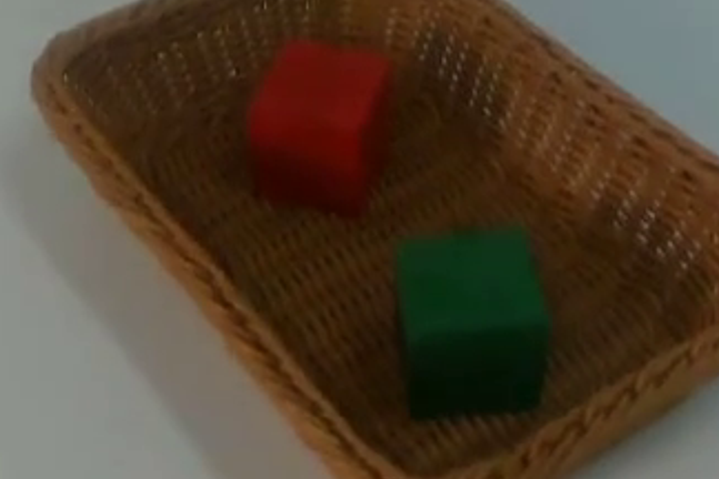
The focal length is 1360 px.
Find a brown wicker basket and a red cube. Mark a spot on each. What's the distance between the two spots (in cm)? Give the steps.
Brown wicker basket: at (675, 271), depth ≈ 52.9 cm
Red cube: at (320, 100), depth ≈ 55.0 cm
Offset across the image ≈ 15.4 cm
Depth offset = 55.0 - 52.9 = 2.1 cm
Straight-line distance = √(offset across the image² + depth offset²) = √(15.4² + 2.1²) = 15.5 cm
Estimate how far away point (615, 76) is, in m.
0.650
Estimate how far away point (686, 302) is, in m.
0.524
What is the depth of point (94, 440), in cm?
51.9
